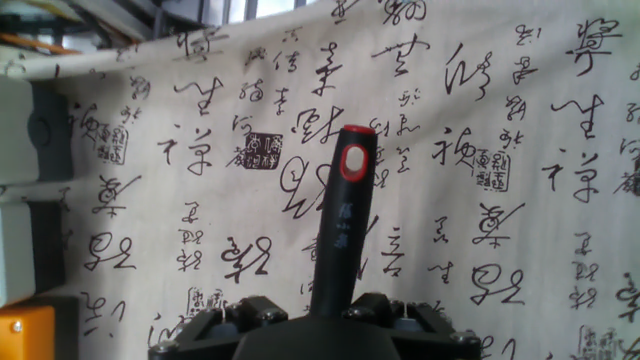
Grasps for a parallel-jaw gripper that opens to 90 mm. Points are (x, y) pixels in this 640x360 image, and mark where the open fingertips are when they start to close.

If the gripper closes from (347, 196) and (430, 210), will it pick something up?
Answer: No

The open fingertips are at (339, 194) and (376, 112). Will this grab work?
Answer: No

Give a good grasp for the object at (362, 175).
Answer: [[303, 210], [385, 223]]

